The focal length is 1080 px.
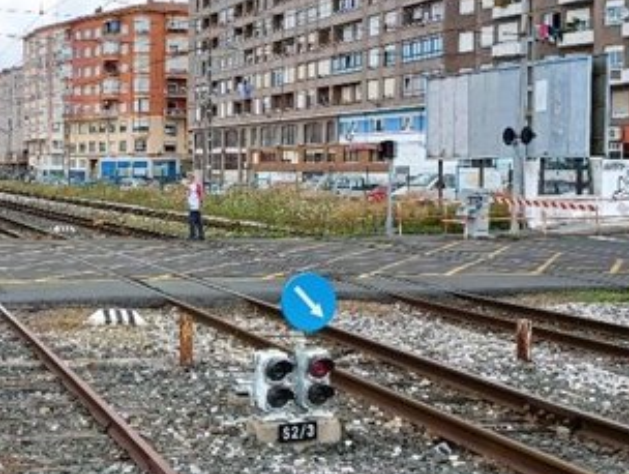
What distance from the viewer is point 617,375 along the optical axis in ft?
36.4

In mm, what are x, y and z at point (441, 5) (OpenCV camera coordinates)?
(8369, -15423, 72490)

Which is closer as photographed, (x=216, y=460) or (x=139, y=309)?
(x=216, y=460)

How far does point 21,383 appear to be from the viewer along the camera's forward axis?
32.1 ft

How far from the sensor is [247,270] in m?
20.8

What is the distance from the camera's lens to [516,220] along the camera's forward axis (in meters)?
32.8

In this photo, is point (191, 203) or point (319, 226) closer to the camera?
point (191, 203)

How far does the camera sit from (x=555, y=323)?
47.8ft

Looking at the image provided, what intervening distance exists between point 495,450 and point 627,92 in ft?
180

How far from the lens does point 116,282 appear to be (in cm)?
1814

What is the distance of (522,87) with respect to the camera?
32.7 metres

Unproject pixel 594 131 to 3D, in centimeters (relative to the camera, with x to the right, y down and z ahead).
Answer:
(766, -294, 3081)

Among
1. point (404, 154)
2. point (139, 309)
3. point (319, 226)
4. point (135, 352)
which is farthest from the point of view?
point (404, 154)

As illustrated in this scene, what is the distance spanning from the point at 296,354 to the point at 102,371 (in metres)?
3.20

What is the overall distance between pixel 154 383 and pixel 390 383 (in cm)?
221

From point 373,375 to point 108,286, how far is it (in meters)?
7.86

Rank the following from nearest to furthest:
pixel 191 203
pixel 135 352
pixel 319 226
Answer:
pixel 135 352, pixel 191 203, pixel 319 226

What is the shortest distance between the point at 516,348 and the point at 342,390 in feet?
9.70

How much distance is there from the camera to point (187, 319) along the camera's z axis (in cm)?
1138

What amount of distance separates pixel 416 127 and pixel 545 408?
213ft

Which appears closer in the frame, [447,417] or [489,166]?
[447,417]

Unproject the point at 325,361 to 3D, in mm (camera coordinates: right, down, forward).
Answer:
(73, 916, 8122)

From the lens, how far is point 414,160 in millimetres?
65030
